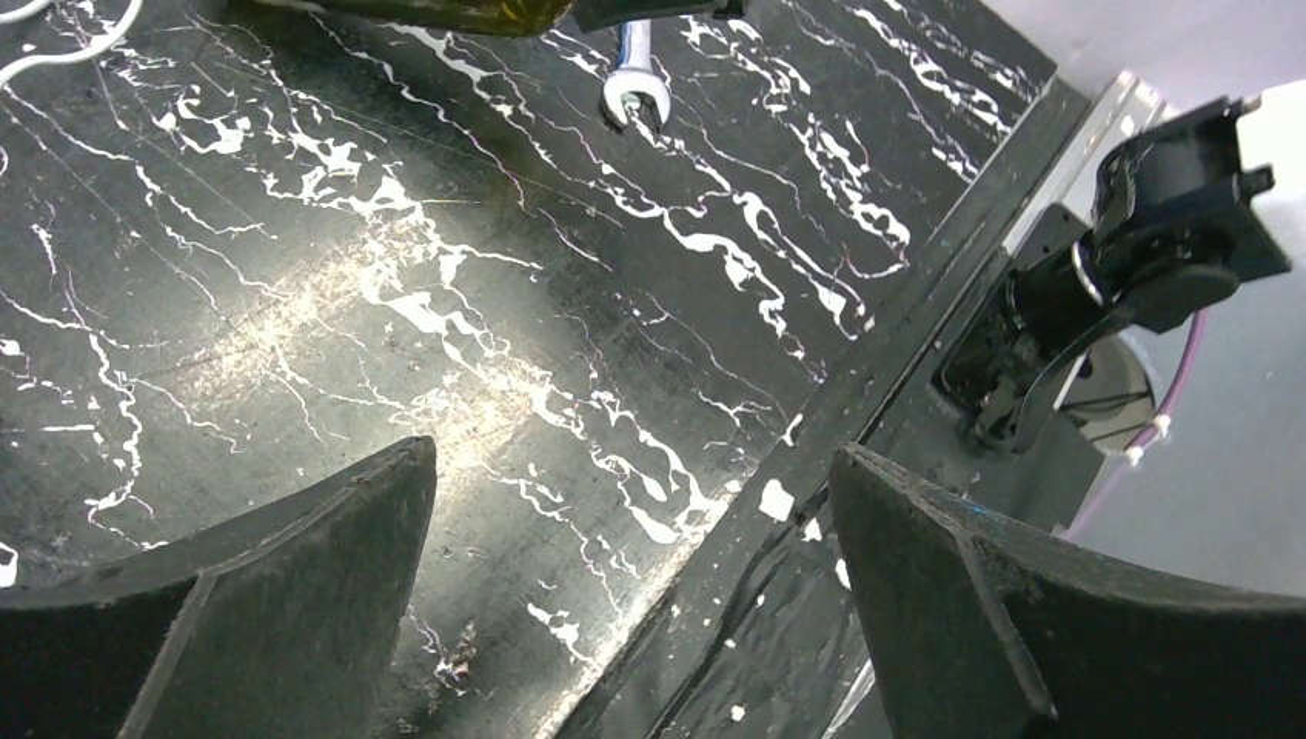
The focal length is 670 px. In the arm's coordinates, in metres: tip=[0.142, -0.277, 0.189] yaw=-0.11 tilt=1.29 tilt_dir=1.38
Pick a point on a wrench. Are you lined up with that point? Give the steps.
Wrench: pixel (632, 83)
Where the gripper would land if lowered straight down: (535, 558)
Error right in the image ≈ 0.040 m
Error up in the image ≈ 0.285 m
Image right, in the arm's axes = (cos(yaw), sin(yaw)) = (cos(-0.11), sin(-0.11)) = (0.994, -0.110)
Image up, in the arm's axes = (-sin(yaw), cos(yaw)) = (0.110, 0.994)
Move = error right × image right + error up × image up = 0.040 × (0.994, -0.110) + 0.285 × (0.110, 0.994) = (0.071, 0.279) m
Target = tip + move = (0.142, -0.277) + (0.071, 0.279) = (0.213, 0.002) m
Distance to move = √(0.071² + 0.279²) = 0.288 m
Lined up (within 0.02 m)? 0.288 ≥ 0.02, so no
